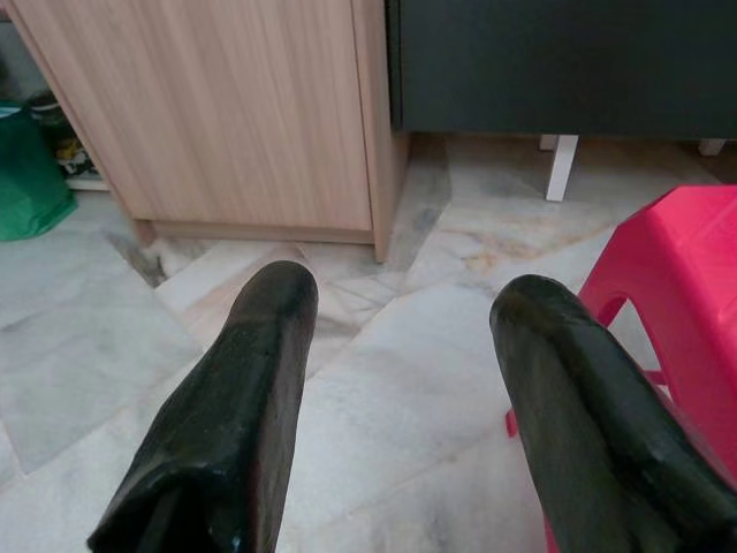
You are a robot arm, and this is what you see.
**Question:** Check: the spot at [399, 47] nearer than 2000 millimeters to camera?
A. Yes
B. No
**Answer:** A

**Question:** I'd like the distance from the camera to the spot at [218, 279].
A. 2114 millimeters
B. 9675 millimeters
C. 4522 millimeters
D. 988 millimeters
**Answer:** D

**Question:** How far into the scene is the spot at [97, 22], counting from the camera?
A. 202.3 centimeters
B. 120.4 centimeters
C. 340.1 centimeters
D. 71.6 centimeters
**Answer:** D

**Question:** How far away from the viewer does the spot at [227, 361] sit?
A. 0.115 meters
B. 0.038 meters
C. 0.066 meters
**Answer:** C

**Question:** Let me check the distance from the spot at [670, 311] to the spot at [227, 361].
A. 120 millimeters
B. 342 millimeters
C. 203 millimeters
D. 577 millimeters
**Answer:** B

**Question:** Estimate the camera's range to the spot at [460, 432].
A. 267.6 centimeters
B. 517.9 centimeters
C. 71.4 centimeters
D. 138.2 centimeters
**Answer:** C

